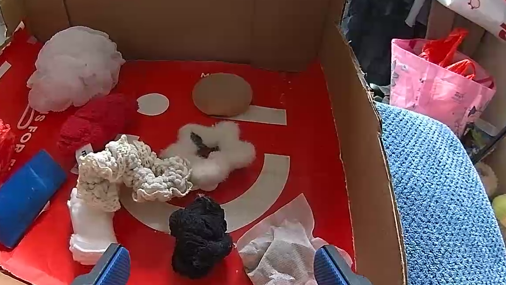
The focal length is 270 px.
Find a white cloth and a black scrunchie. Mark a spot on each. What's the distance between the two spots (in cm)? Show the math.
White cloth: pixel (90, 228), depth ≈ 14.2 cm
Black scrunchie: pixel (200, 238), depth ≈ 13.2 cm
Offset in the image plane ≈ 6.5 cm
Depth offset = 14.2 − 13.2 = 1.0 cm
Distance = √(offset in the image plane² + depth offset²) = √(6.5² + 1.0²) = 6.6 cm
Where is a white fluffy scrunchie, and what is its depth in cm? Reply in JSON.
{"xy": [209, 155], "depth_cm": 18.1}
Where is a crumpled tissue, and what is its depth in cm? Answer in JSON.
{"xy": [281, 262], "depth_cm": 14.0}
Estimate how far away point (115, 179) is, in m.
0.142
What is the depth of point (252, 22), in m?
0.229
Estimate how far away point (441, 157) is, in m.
0.213
